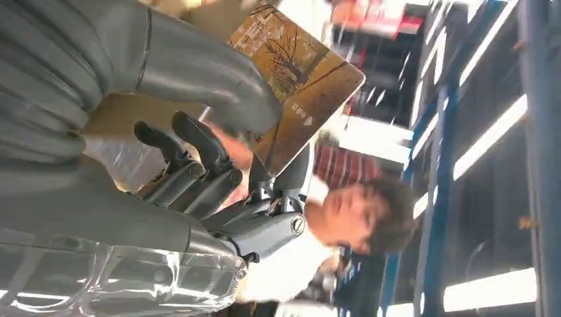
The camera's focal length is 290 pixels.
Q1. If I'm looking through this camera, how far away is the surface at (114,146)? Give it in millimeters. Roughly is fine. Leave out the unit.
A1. 487

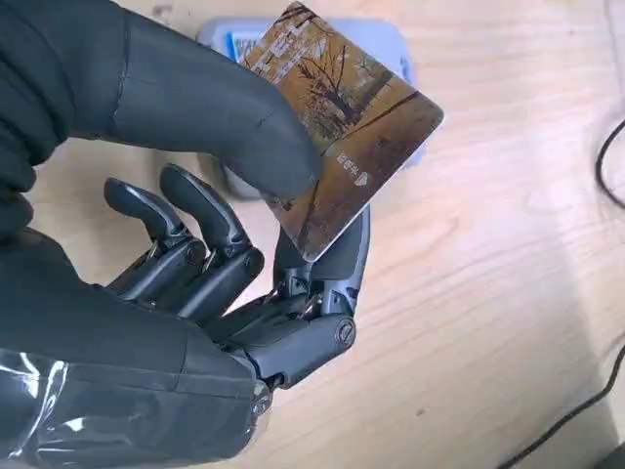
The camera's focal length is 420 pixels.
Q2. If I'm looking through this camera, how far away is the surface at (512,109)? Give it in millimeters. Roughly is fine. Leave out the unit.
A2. 316

